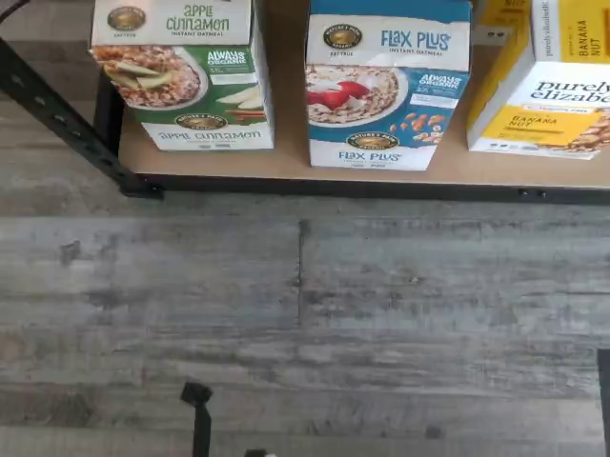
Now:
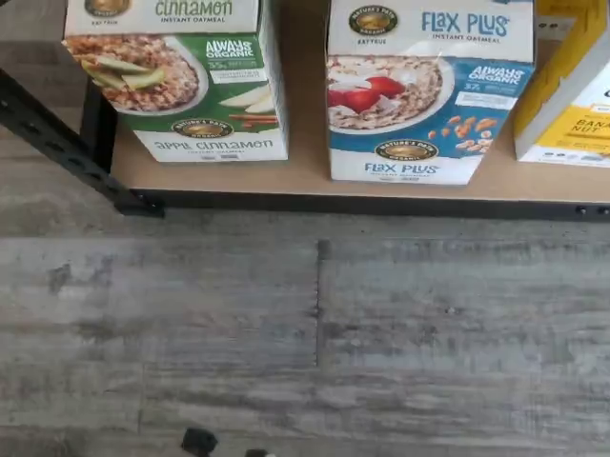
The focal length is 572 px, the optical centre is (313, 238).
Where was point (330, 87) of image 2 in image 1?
[308, 89]
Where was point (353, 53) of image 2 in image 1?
[326, 63]
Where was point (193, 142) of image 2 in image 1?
[192, 133]
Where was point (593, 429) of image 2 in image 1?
[533, 380]
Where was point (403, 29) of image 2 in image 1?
[366, 44]
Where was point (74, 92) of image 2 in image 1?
[81, 88]
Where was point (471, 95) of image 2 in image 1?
[422, 97]
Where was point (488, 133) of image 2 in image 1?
[438, 127]
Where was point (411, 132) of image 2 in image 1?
[376, 126]
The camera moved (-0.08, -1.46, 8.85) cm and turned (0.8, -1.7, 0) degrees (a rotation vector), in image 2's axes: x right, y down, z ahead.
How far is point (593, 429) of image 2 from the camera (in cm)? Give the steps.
Same point in image 1: (533, 380)
Lens distortion: small
Without the rotation = (533, 380) rotated by (-0.8, 1.7, 0) degrees = (554, 390)
Disparity in x = 554 − 593 = -39 px
Pixels from centre = 554 − 313 = 241 px
Depth = (focal length × move right − pixels from centre × move ahead) ÷ disparity = (572 × (-0.08) − 241 × 8.85) ÷ (-39) = (-45.76 − 2132.85) ÷ (-39) = -2178.61 ÷ (-39) = 55.9 cm
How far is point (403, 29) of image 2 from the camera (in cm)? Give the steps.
Same point in image 1: (366, 44)
Lens distortion: small
Without the rotation = (366, 44) rotated by (-0.8, 1.7, 0) degrees = (383, 52)
Disparity in y = 52 − 29 = 23 px
Pixels from centre = 52 − 238 = -186 px
Depth = (focal length × move down − pixels from centre × move ahead) ÷ disparity = (572 × (-1.46) − (-186) × 8.85) ÷ 23 = (-835.12 − (-1646.1)) ÷ 23 = 810.98 ÷ 23 = 35.3 cm
